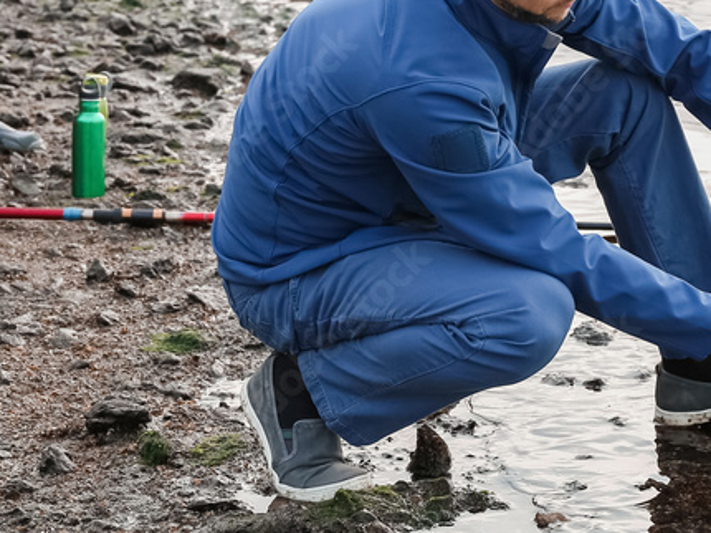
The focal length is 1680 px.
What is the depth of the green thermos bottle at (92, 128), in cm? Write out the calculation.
Endpoints: (91, 74), (87, 198)
Real size ≈ 37.3 cm
Apparent size = √((91 − 87)² + (198 − 74)²) = 124 px
Depth = focal length × real size / apparent size = 1680 × 37.3 / 124 = 505.4 cm
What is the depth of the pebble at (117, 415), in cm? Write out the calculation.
Endpoints: (85, 417), (149, 412)
Real size ≈ 13.9 cm
Apparent size = √((149 − 85)² + (417 − 412)²) = 64 px
Depth = focal length × real size / apparent size = 1680 × 13.9 / 64 = 364.9 cm
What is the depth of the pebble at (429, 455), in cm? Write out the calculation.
Endpoints: (425, 424), (425, 479)
Real size ≈ 11.4 cm
Apparent size = 479 − 424 = 55 px
Depth = focal length × real size / apparent size = 1680 × 11.4 / 55 = 348.2 cm
